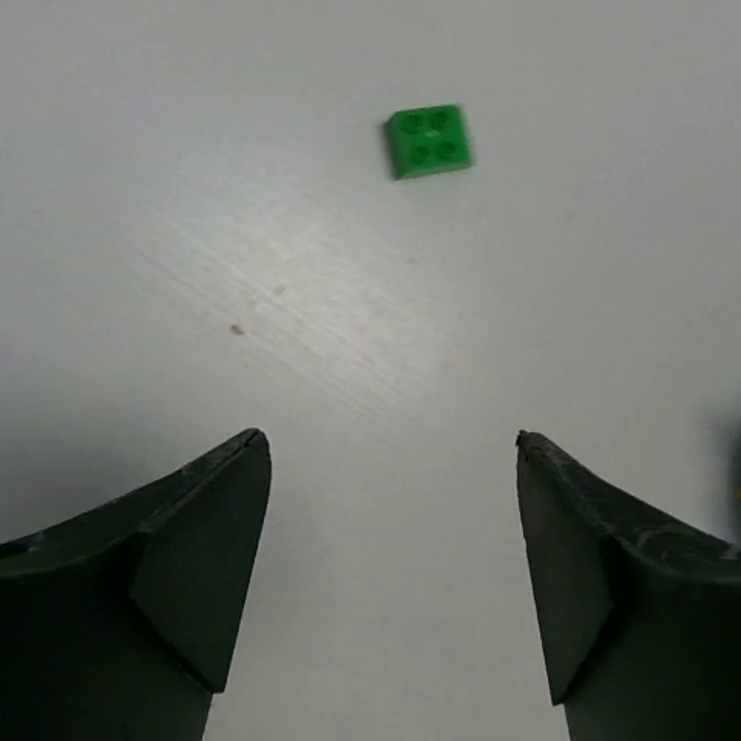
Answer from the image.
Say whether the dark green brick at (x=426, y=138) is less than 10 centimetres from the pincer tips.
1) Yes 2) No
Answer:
2) No
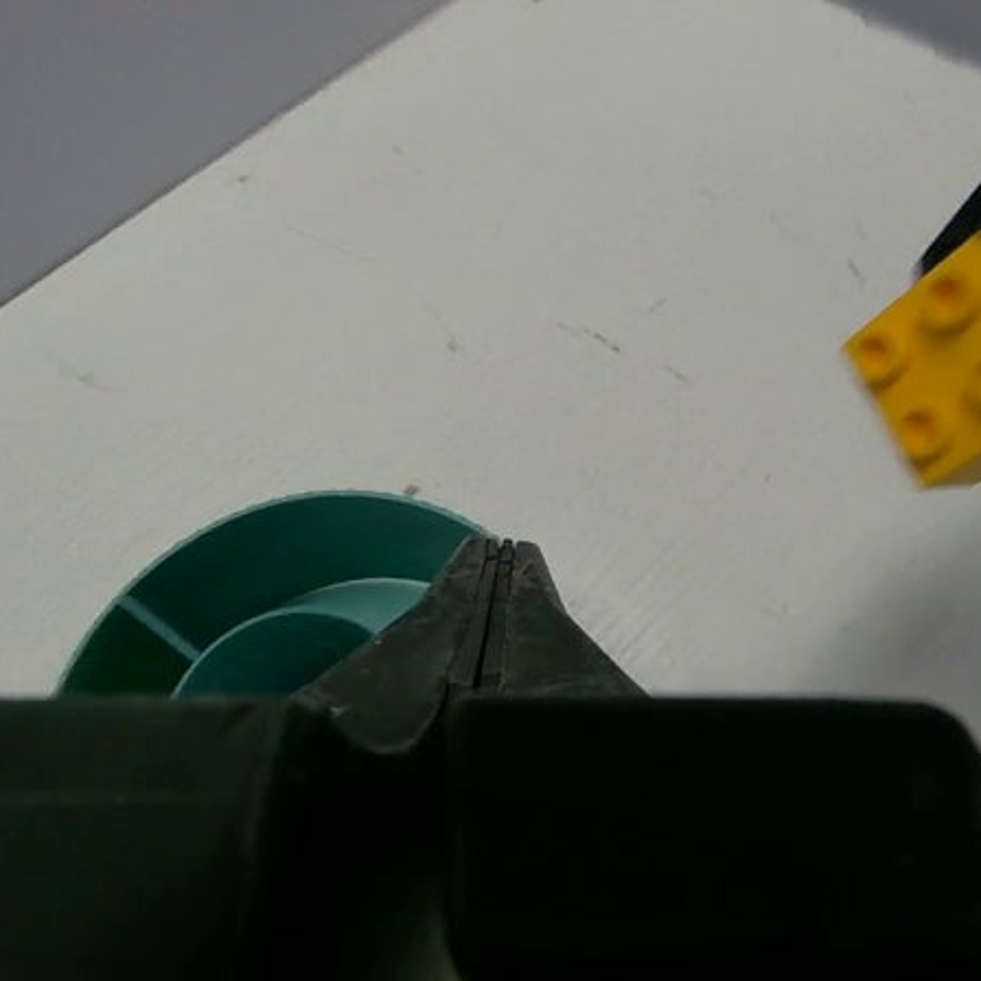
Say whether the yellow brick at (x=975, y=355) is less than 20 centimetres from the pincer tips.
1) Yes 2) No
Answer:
1) Yes
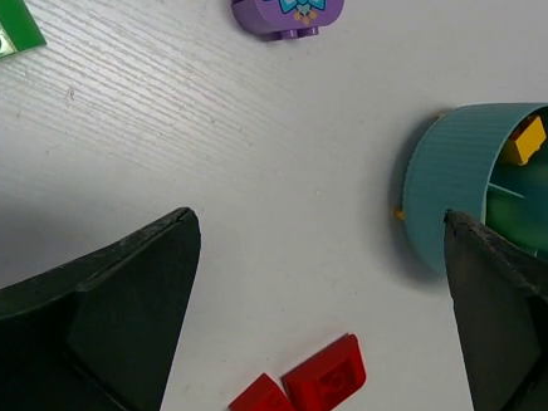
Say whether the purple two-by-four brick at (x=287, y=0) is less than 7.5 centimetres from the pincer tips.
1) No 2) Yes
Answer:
1) No
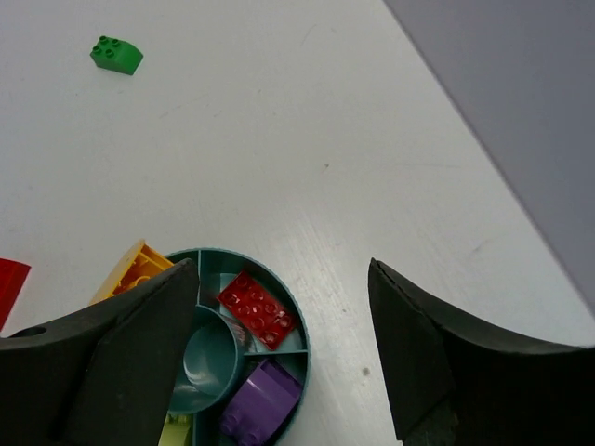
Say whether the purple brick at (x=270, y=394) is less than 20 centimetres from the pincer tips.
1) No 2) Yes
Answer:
2) Yes
